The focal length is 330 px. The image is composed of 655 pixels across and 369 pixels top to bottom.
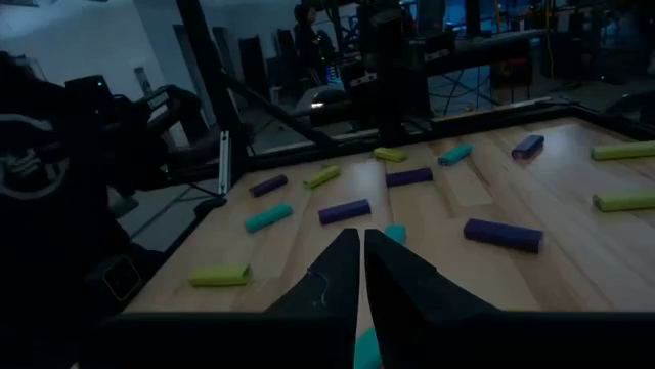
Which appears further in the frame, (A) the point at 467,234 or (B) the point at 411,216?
(B) the point at 411,216

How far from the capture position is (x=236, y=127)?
2.496 ft

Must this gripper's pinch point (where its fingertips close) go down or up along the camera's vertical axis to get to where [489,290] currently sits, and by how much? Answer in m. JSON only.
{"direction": "down", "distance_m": 0.077}

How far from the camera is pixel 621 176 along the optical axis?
1.396ft

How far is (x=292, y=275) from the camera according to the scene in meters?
0.391

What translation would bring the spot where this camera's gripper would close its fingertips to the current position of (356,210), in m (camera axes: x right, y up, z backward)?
(0.027, -0.017, -0.373)

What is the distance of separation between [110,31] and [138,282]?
18.528 feet

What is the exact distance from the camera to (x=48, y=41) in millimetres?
4253

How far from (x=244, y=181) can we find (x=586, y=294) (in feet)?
2.054

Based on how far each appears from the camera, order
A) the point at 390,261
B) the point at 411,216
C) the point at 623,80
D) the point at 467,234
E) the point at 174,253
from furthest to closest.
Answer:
the point at 623,80, the point at 174,253, the point at 411,216, the point at 467,234, the point at 390,261

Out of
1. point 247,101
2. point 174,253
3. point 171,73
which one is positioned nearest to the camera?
point 174,253

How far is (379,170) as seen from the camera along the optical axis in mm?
630

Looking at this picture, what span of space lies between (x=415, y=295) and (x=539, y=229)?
0.372 m

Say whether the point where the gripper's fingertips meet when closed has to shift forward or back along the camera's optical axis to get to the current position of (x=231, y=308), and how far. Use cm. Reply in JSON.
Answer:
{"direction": "forward", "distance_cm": 25.1}

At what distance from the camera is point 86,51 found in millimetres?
4538

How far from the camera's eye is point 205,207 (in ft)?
2.095

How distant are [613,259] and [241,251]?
0.420m

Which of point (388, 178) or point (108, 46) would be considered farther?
point (108, 46)

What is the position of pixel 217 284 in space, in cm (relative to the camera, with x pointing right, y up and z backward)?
(-13.7, -11.9, -40.2)

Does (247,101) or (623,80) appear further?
(623,80)

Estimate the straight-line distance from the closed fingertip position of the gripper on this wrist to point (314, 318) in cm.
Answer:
7.4

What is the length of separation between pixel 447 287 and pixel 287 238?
418mm

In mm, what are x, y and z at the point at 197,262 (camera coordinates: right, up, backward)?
(-188, -108, -466)

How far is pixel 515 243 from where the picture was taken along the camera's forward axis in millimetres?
344

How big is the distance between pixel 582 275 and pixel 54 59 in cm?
582.1

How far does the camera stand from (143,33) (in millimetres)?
4973

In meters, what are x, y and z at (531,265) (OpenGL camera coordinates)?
(0.195, -0.077, -0.320)
